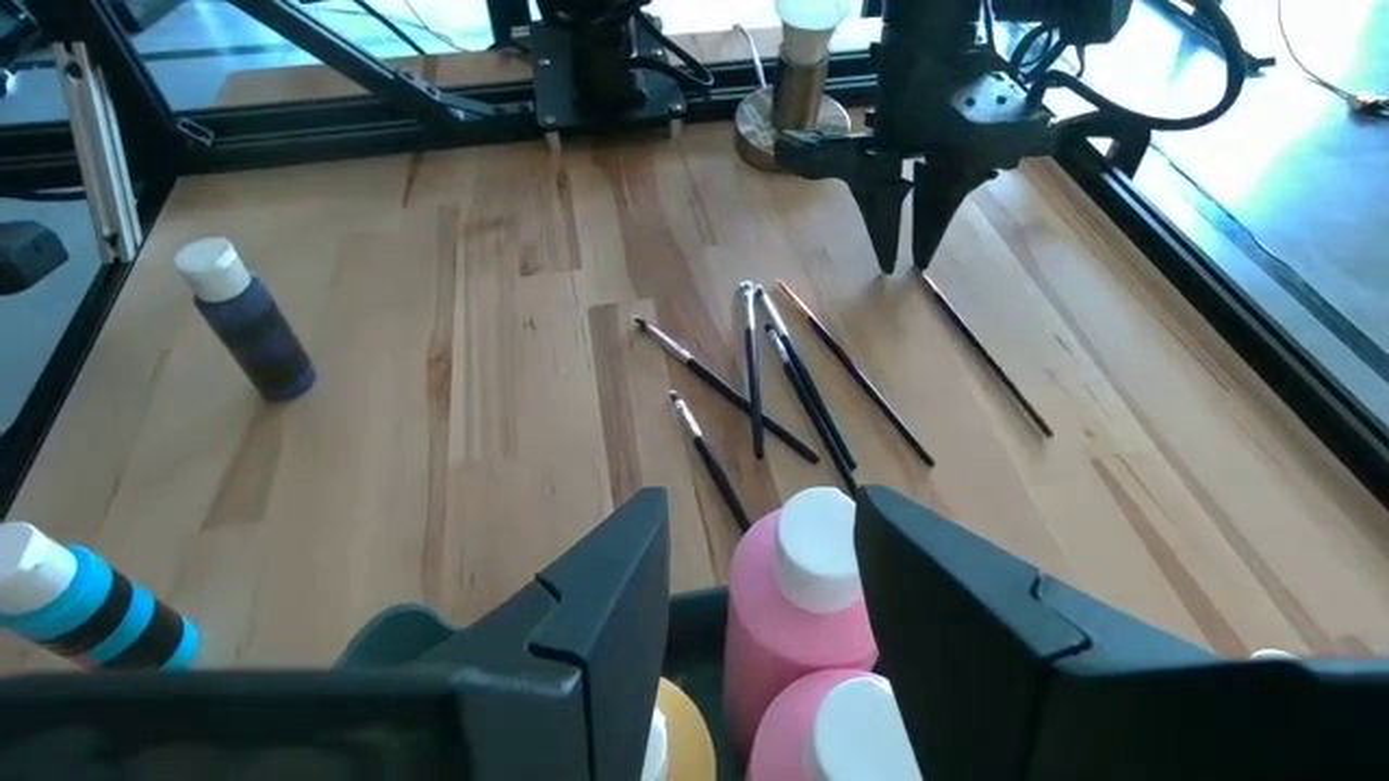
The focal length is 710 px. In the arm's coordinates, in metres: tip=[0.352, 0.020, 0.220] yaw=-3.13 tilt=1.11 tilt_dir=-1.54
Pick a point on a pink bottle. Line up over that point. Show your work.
Pink bottle: pixel (797, 615)
Spot straight below the gripper: (765, 712)
Offset right in the image ≈ 0.009 m
Offset up in the image ≈ 0.021 m
Image right, in the arm's axes = (cos(yaw), sin(yaw)) = (cos(-3.13), sin(-3.13)) = (-1.000, -0.012)
Image up, in the arm's axes = (-sin(yaw), cos(yaw)) = (0.012, -1.000)
Move = offset right × image right + offset up × image up = 0.009 × (-1.000, -0.012) + 0.021 × (0.012, -1.000) = (-0.009, -0.021) m
New position = tip + move = (0.352, 0.020) + (-0.009, -0.021) = (0.343, -0.001) m
Distance to move = √((-0.009)² + (-0.021)²) = 0.023 m
Lined up to begin with (within 0.02 m)? 0.023 ≥ 0.02, so no
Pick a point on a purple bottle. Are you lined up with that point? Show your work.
Purple bottle: pixel (233, 300)
Spot straight below the gripper: (765, 712)
Offset right in the image ≈ -0.264 m
Offset up in the image ≈ 0.221 m
Image right, in the arm's axes = (cos(yaw), sin(yaw)) = (cos(-3.13), sin(-3.13)) = (-1.000, -0.012)
Image up, in the arm's axes = (-sin(yaw), cos(yaw)) = (0.012, -1.000)
Move = offset right × image right + offset up × image up = -0.264 × (-1.000, -0.012) + 0.221 × (0.012, -1.000) = (0.267, -0.218) m
New position = tip + move = (0.352, 0.020) + (0.267, -0.218) = (0.619, -0.198) m
Distance to move = √(0.267² + (-0.218)²) = 0.345 m
Lined up (within 0.02 m)? 0.345 ≥ 0.02, so no
